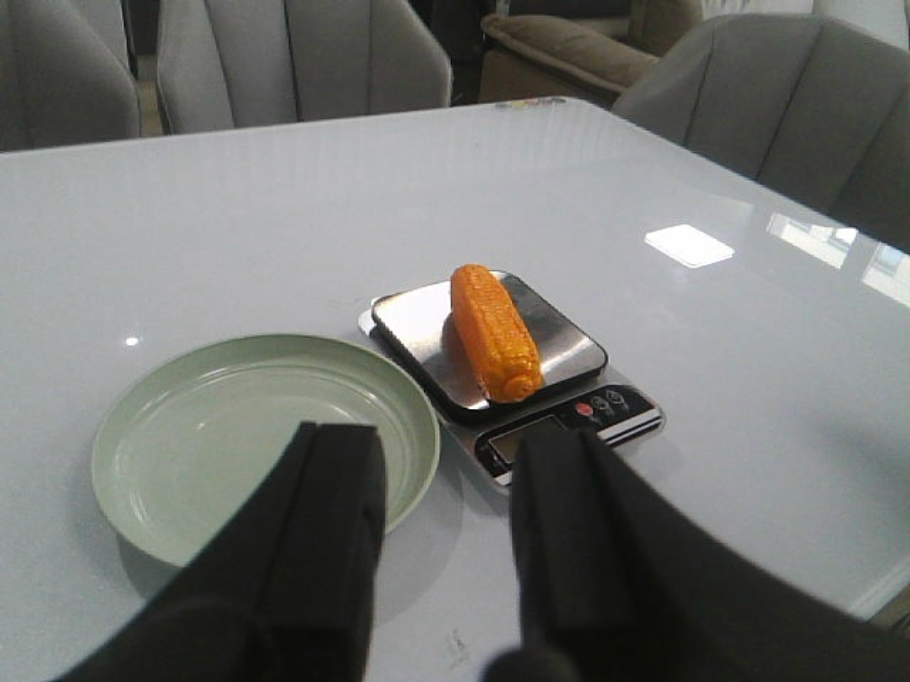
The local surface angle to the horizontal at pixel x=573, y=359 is 1 degree.
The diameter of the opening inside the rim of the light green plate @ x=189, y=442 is 0.18 m.
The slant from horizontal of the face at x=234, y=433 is 4 degrees.
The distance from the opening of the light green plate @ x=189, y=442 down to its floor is 0.02 m.
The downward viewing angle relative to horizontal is 36 degrees.
